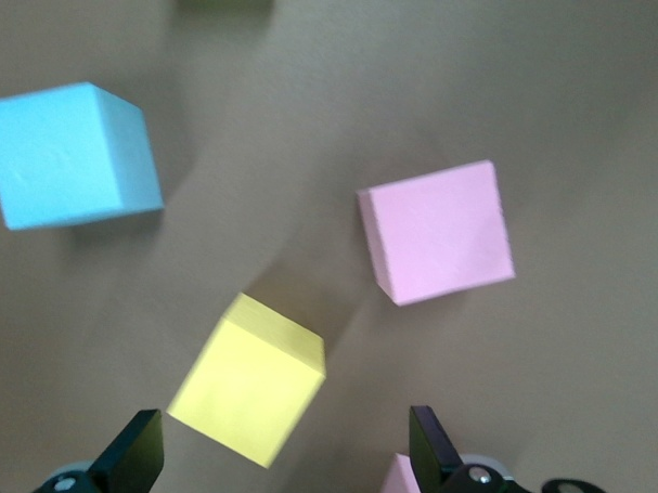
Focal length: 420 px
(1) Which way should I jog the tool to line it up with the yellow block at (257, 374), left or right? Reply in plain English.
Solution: The answer is left.
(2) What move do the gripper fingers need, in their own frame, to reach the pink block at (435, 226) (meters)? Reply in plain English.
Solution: 0.071 metres right, 0.071 metres up and 0.052 metres forward to get there.
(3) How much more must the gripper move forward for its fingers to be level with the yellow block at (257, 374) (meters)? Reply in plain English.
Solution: 0.048 metres along the approach axis.
